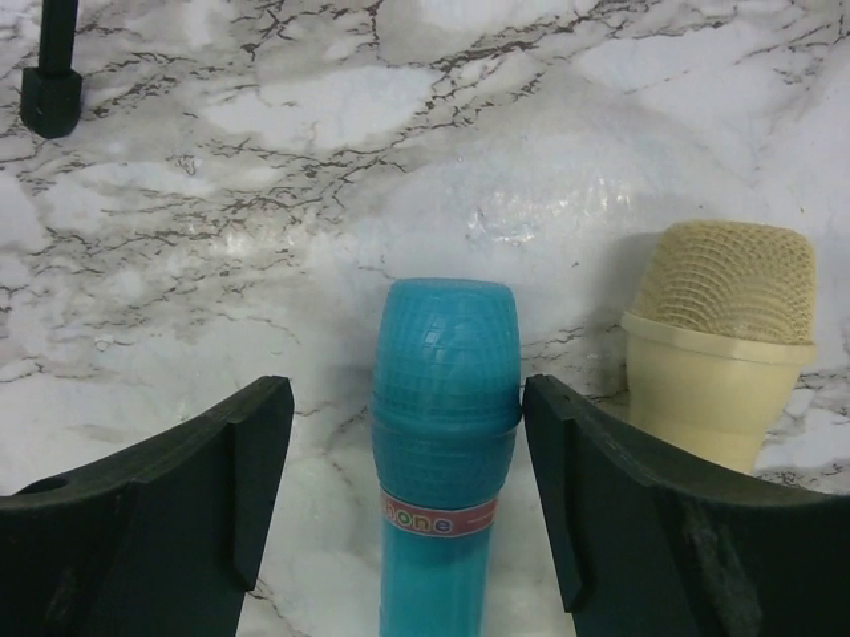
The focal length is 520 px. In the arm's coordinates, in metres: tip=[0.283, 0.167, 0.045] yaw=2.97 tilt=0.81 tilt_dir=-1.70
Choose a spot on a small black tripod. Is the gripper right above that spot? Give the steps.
Small black tripod: at (51, 89)
Spot straight below the gripper: (407, 390)
Error right in the image ≈ -0.109 m
Error up in the image ≈ 0.092 m
Image right, in the arm's axes = (cos(yaw), sin(yaw)) = (cos(2.97), sin(2.97)) = (-0.985, 0.171)
Image up, in the arm's axes = (-sin(yaw), cos(yaw)) = (-0.171, -0.985)
Move = error right * image right + error up * image up = -0.109 * (-0.985, 0.171) + 0.092 * (-0.171, -0.985) = (0.092, -0.109) m
New position = tip + move = (0.283, 0.167) + (0.092, -0.109) = (0.375, 0.058) m
Distance to move = sqrt(0.092^2 + (-0.109)^2) = 0.143 m
Lined up (within 0.02 m)? 0.143 >= 0.02, so no
